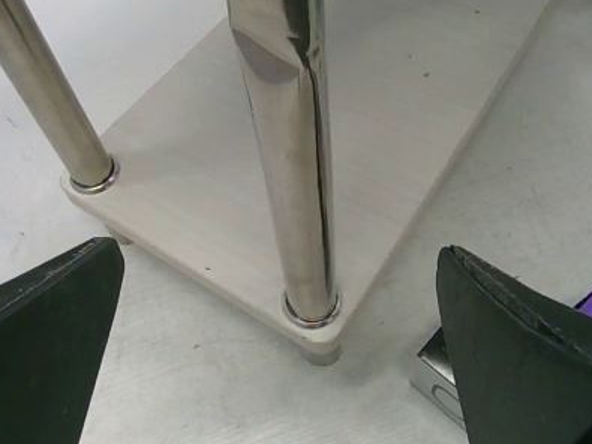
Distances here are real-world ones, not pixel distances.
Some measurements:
The Euclidean distance from pixel x=540, y=122 to pixel x=6, y=363 measures 421 millimetres.
Pixel x=540, y=122 has a depth from the camera of 433 millimetres.
From the lens, pixel x=182, y=141 is about 366 millimetres away.
In the real scene, pixel x=228, y=194 and pixel x=182, y=141 are separated by 53 millimetres, point to point.
